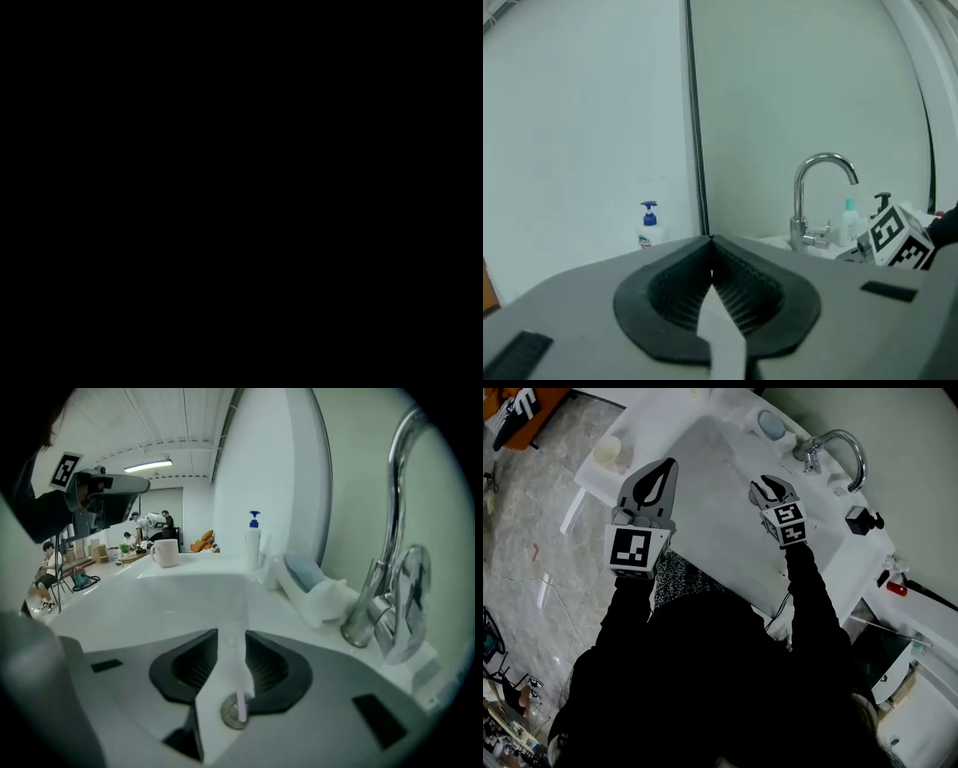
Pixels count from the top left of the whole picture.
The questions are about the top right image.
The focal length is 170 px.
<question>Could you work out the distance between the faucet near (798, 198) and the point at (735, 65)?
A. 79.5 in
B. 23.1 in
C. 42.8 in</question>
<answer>B</answer>
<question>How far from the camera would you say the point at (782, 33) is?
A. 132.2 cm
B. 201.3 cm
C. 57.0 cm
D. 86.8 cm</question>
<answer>C</answer>
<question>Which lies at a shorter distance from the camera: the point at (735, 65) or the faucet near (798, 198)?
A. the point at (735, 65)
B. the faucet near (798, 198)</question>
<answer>B</answer>
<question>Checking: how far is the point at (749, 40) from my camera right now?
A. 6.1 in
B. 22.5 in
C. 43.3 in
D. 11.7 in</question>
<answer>B</answer>
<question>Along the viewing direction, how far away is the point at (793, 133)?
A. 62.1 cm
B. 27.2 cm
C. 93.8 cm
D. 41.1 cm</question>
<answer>A</answer>
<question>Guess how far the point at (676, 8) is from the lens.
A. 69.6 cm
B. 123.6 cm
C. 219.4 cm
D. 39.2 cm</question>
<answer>D</answer>
